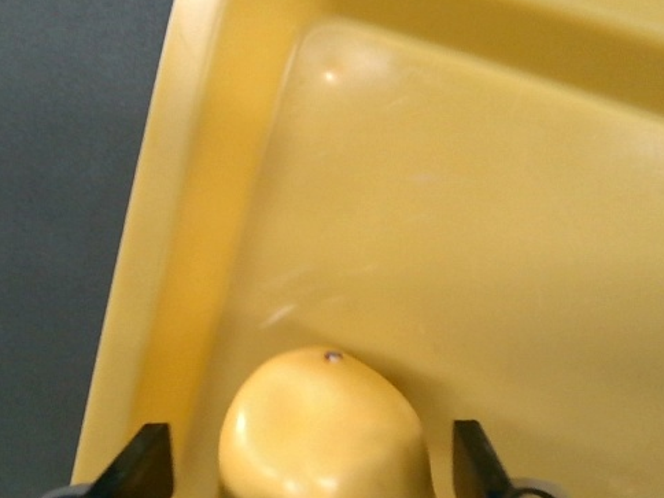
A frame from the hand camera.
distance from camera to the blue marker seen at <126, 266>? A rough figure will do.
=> blue marker not visible
Where in the image do you see the tray, and how far from the camera (in millimeters)?
=> <522, 199>, 156 millimetres
How much distance separates the camera from the yellow-tan potato seen at <323, 452>? A rough figure will do.
=> 134 millimetres
So how far away from us is point <615, 457> in this picture? A rough figure will do.
=> 163 millimetres
What's the depth of point <419, 102> in this frame? A rough figure will do.
=> 157 millimetres
Point to a can, then give the depth in millimeters.
=> can't see any can
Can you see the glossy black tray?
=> no
